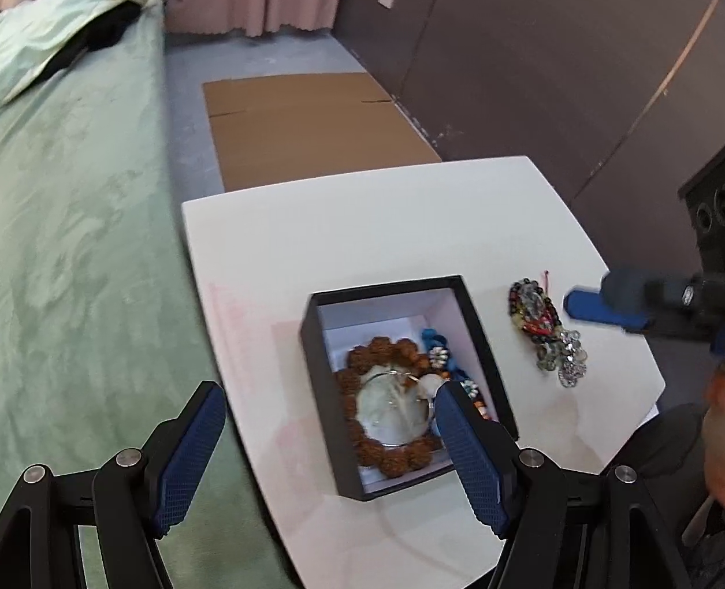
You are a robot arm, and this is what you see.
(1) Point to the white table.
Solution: <383, 226>
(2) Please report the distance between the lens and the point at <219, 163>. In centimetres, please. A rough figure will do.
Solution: About 88 cm.
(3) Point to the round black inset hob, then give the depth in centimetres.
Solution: The camera can't see the round black inset hob from here.
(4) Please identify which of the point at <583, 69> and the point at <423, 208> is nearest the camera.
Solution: The point at <423, 208>, I think.
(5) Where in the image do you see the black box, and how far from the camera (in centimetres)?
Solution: <476, 330>, 22 cm
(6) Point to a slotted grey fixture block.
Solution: I can't answer that: there isn't a slotted grey fixture block in the photo.
